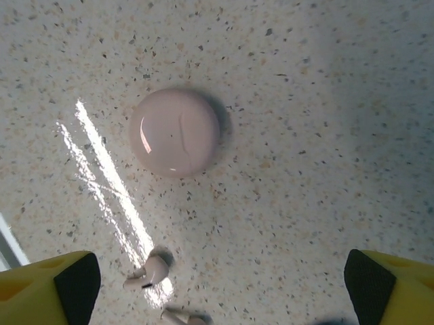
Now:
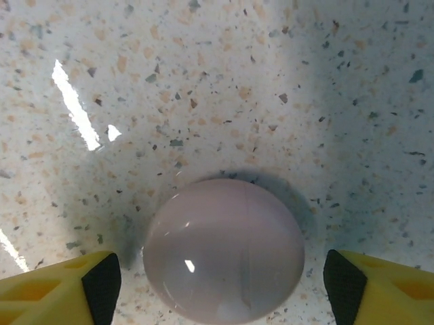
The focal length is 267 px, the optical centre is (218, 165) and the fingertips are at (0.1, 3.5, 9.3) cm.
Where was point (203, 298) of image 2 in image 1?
[162, 153]
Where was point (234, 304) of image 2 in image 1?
[180, 153]
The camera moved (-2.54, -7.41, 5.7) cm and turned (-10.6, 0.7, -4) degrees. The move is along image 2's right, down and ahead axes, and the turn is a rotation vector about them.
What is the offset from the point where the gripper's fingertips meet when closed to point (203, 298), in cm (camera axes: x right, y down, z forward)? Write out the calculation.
Match in image 1: (162, 153)
Lens distortion: small
Corrected for the turn = (162, 153) rotated by (10.6, -0.7, 4) degrees = (160, 98)
Parallax in y = 98 - 298 = -200 px
Pixels from centre = 98 - 165 = -67 px
Depth = (focal length × move down - pixels from centre × move ahead) / parallax = (267 × (-7.41) - (-67) × 5.7) / (-200) = (-1978.47 - (-381.9)) / (-200) = -1596.57 / (-200) = 8.0 cm
Right of the camera = (x - centre x) × depth / focal length = (203 - 218) × 8.0 / 267 = -0.4 cm
Down from the camera = (y - centre y) × depth / focal length = (298 - 165) × 8.0 / 267 = 4.0 cm
From the fingertips = (right, down, depth) - fingertips = (-0.4, 4.0, 8.0) - (0.1, 3.5, 9.3) = (-0.5, 0.5, -1.3) cm
Between the fingers? yes
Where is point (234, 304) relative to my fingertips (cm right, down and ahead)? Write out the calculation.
Match in image 1: (180, 153)
Lens distortion: small
Corrected for the turn = (180, 153) rotated by (10.6, -0.7, 4) degrees = (178, 100)
Parallax in y = 100 - 304 = -204 px
Pixels from centre = 100 - 165 = -65 px
Depth = (focal length × move down - pixels from centre × move ahead) / parallax = (267 × (-7.41) - (-65) × 5.7) / (-204) = (-1978.47 - (-370.5)) / (-204) = -1607.97 / (-204) = 7.9 cm
Right of the camera = (x - centre x) × depth / focal length = (234 - 218) × 7.9 / 267 = 0.5 cm
Down from the camera = (y - centre y) × depth / focal length = (304 - 165) × 7.9 / 267 = 4.1 cm
From the fingertips = (right, down, depth) - fingertips = (0.5, 4.1, 7.9) - (0.1, 3.5, 9.3) = (0.4, 0.6, -1.4) cm
Between the fingers? yes
